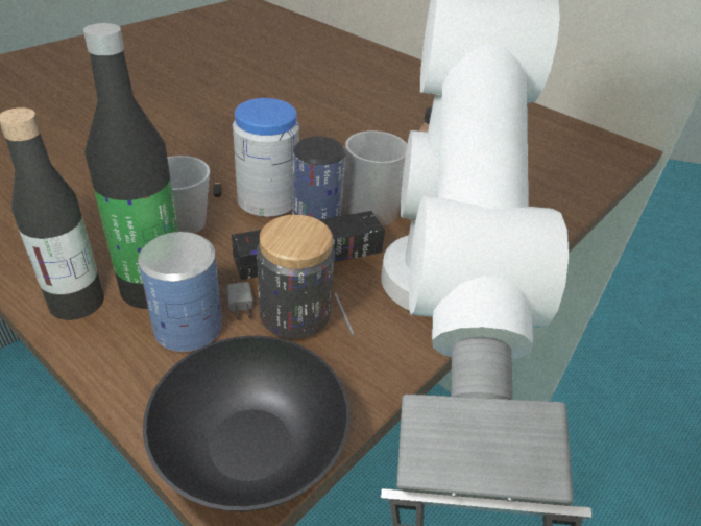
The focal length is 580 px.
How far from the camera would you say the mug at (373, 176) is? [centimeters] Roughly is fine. 76 cm
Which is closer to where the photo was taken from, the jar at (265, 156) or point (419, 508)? point (419, 508)
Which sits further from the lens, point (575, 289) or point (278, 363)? point (575, 289)
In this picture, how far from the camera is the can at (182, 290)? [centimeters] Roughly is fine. 56 cm
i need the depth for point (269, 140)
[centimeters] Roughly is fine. 73 cm
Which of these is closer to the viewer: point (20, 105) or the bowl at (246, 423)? the bowl at (246, 423)
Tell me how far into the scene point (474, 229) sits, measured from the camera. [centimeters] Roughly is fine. 42 cm
